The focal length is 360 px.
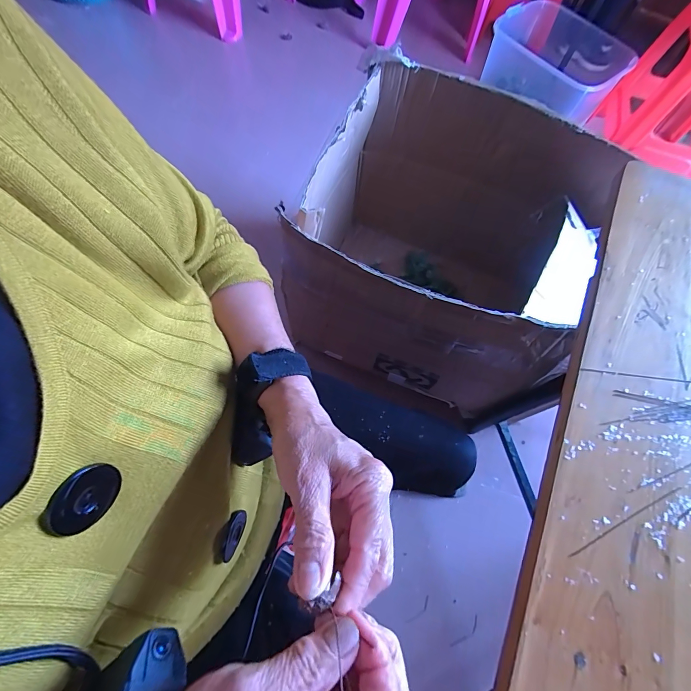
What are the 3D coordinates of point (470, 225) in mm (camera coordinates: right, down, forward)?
(369, -357, 1074)

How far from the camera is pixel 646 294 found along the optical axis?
0.32m

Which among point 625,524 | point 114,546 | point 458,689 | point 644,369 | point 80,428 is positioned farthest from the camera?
point 458,689

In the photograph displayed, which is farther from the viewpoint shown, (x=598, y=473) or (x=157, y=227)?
(x=598, y=473)

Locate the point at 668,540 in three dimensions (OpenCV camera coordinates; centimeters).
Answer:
(21.9, 13.2, 24.6)

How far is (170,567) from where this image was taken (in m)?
0.24

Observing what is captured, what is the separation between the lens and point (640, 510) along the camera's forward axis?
0.828ft

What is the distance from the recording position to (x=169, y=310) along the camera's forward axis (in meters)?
0.25

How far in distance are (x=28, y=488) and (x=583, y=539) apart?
0.32m

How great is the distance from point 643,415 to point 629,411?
0.033ft

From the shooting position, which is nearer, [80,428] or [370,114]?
[80,428]

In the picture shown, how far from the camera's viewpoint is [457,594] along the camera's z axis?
0.83 m

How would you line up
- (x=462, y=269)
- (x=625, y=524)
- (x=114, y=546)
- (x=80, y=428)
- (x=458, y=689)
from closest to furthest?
(x=80, y=428)
(x=114, y=546)
(x=625, y=524)
(x=458, y=689)
(x=462, y=269)

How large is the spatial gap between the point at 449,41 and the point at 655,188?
1.96 metres

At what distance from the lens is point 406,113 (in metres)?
0.85

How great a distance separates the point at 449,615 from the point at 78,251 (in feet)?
3.23

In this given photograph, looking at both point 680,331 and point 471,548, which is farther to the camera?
point 471,548

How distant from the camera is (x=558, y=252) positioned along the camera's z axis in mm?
740

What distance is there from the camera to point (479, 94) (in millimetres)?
752

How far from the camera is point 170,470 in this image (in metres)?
0.23

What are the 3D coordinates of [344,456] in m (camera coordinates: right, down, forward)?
(0.000, 0.067, 0.219)

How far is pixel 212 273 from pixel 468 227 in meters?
0.96

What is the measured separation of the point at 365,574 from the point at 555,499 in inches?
6.04
